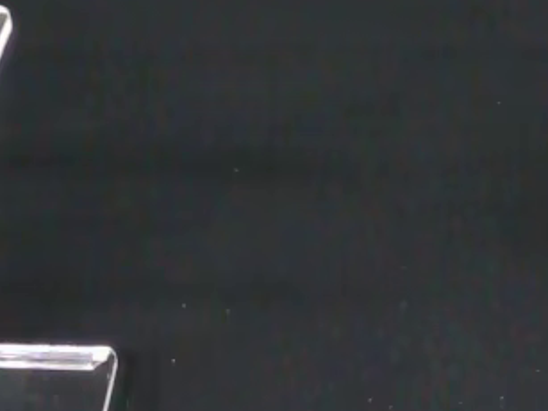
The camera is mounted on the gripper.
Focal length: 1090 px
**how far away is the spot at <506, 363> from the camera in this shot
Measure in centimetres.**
43.7 cm.

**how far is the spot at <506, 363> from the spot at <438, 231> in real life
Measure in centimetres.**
7.2 cm.

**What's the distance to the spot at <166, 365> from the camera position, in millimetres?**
445 mm.

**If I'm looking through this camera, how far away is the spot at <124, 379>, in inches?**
17.4 in.

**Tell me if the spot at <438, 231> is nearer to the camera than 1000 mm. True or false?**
True.

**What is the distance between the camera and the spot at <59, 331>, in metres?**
0.459 m.

